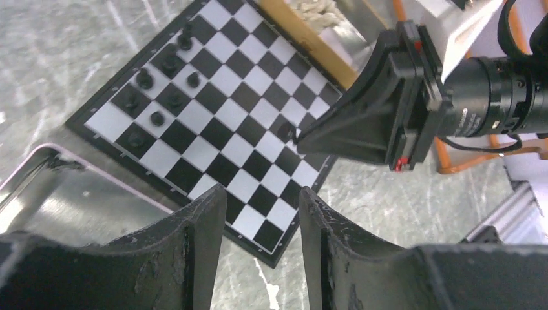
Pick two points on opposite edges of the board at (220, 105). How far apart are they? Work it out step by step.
Physical span: about 28.2 cm
Edge pixels: (140, 51), (325, 177)
Span in pixels = sqrt((325 - 140)^2 + (177 - 51)^2) = 224 px
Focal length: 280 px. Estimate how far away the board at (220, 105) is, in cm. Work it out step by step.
Distance from the camera = focal length * physical span / span in pixels = 280 * 28.2 / 224 = 35.2 cm
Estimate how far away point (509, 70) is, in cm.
18.2
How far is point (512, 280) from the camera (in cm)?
3.1
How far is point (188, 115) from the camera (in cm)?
33.0
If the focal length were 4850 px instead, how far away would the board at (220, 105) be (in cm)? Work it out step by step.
Distance from the camera = focal length * physical span / span in pixels = 4850 * 28.2 / 224 = 610.6 cm
